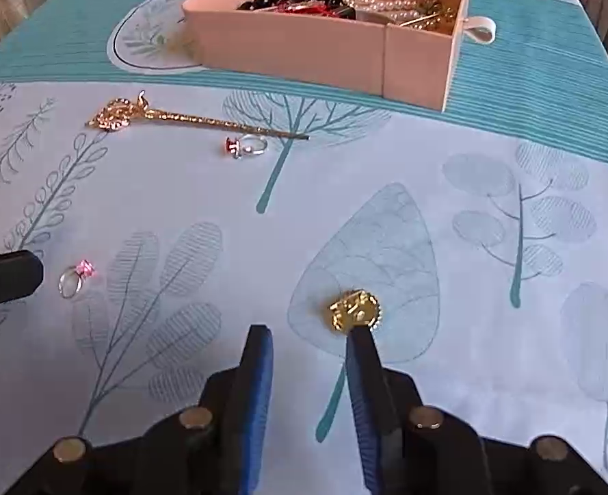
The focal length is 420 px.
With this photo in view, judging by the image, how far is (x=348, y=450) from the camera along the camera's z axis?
13.7 cm

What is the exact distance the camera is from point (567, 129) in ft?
0.678

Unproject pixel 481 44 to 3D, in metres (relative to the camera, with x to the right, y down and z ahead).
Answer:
(0.128, -0.145, 0.257)

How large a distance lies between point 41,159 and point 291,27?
185 mm

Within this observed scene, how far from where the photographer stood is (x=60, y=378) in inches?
6.27

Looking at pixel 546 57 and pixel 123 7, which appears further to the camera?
pixel 123 7

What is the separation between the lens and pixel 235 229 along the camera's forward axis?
192 mm

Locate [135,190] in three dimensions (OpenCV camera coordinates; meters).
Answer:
(-0.091, -0.030, 0.212)

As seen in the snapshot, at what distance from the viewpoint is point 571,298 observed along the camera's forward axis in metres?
0.155

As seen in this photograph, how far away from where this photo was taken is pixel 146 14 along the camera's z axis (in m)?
0.337

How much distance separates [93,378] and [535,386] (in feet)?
0.596

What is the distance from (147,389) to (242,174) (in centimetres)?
11.4

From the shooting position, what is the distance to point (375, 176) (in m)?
0.200

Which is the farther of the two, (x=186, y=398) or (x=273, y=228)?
(x=273, y=228)

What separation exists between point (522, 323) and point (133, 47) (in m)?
0.341

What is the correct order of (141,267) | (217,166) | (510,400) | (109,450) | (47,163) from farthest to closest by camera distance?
(47,163) > (217,166) > (141,267) > (510,400) > (109,450)

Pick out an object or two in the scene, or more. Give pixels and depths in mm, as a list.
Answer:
- bench (511, 236): 174 mm
- gold charm (352, 308): 163 mm
- pink tray (306, 58): 229 mm

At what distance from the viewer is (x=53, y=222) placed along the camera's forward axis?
8.17 inches
